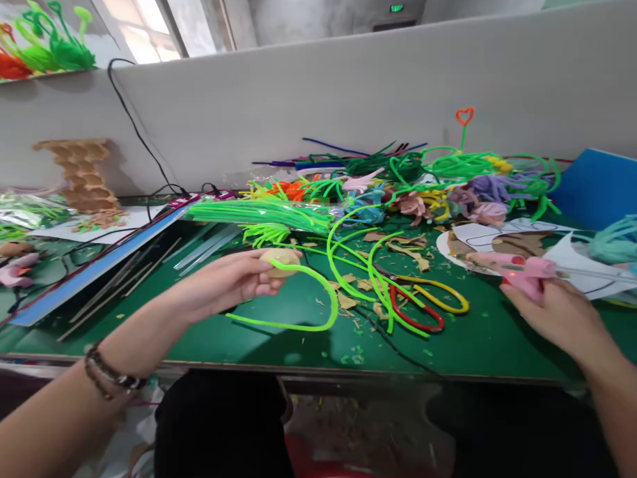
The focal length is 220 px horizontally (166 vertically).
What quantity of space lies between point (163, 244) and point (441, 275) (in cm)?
59.0

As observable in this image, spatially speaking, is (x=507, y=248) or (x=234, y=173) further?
(x=234, y=173)

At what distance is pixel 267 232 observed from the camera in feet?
1.436

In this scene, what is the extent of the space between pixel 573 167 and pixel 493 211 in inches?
9.21

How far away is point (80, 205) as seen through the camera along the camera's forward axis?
616 millimetres

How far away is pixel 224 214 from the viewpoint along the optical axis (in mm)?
461

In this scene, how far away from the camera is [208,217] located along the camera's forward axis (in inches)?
18.05

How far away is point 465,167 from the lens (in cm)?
43.4

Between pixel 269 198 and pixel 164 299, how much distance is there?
0.415 m

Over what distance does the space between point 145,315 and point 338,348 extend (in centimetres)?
22.6

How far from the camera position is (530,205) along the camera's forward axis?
1.839 feet

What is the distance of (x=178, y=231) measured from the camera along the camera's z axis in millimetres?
529

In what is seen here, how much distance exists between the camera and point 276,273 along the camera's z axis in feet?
0.656

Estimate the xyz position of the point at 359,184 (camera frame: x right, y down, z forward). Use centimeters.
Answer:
(8.7, -15.7, 48.5)

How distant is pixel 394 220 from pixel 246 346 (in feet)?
1.423

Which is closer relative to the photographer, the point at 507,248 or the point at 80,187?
the point at 507,248

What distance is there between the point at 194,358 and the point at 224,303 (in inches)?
6.74

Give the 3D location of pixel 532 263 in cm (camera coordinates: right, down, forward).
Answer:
(26.3, 4.0, 30.1)

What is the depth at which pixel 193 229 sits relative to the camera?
53.3cm

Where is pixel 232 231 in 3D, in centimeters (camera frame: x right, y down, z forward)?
(-20.8, -2.5, 50.9)
